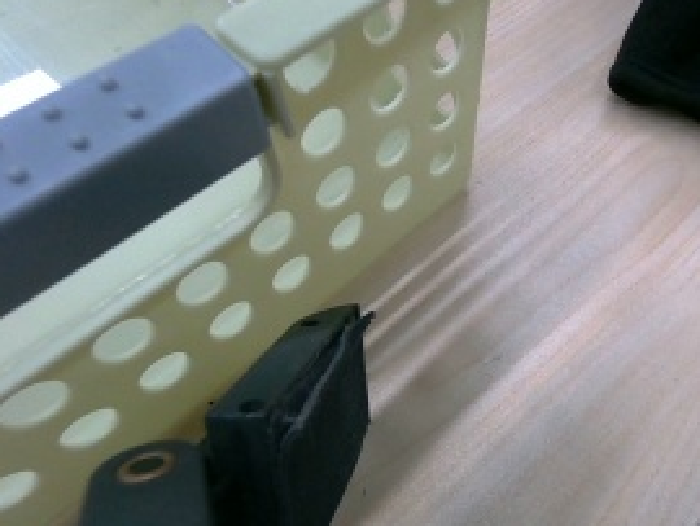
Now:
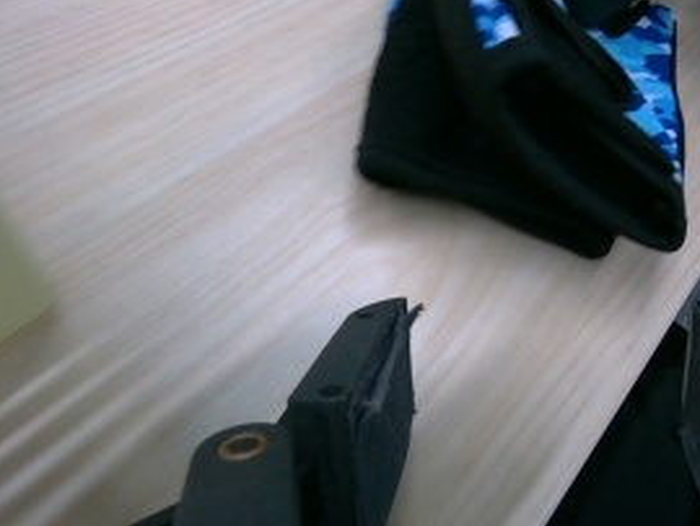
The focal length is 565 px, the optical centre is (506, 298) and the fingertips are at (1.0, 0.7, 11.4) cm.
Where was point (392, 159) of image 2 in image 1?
[635, 74]
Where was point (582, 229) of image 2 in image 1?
out of view
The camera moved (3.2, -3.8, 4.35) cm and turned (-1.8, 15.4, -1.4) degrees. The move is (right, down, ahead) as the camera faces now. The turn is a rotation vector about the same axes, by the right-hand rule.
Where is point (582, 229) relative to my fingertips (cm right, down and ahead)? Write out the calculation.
Match in image 1: out of view, so can't triangulate
Depth ≈ 14.9 cm
Right of the camera = (x - centre x) · depth / focal length = (582 - 506) · 14.9 / 565 = 2.0 cm
Down from the camera = (y - centre y) · depth / focal length = (229 - 298) · 14.9 / 565 = -1.8 cm
Offset = (right, down, depth) - fingertips = (2.0, -1.8, 14.9) - (1.0, 0.7, 11.4) = (1.0, -2.5, 3.5) cm
Between the fingers? no
